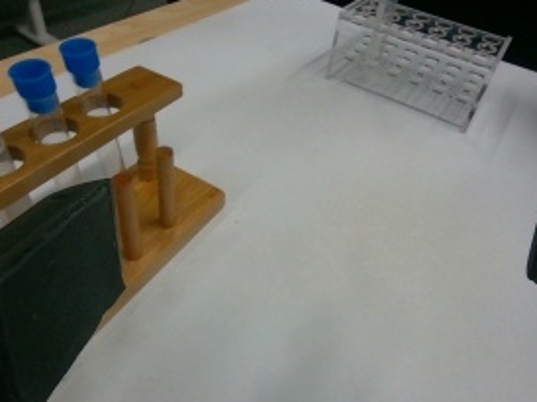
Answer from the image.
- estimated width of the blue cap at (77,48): 1.4 cm
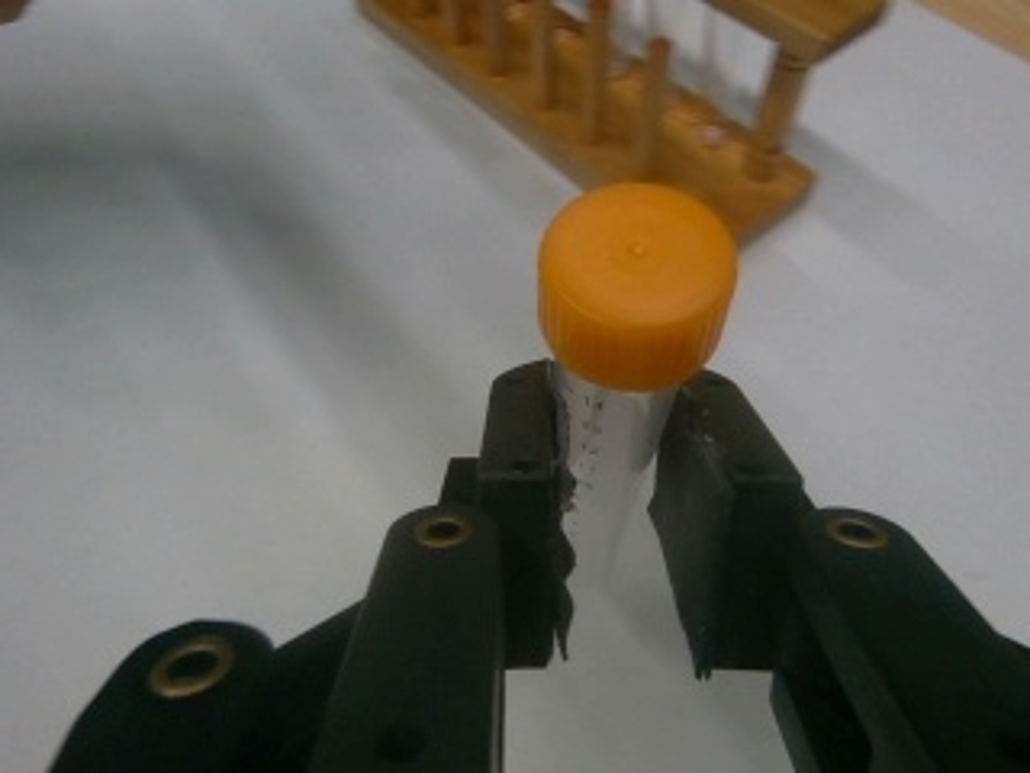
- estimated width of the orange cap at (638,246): 1.6 cm
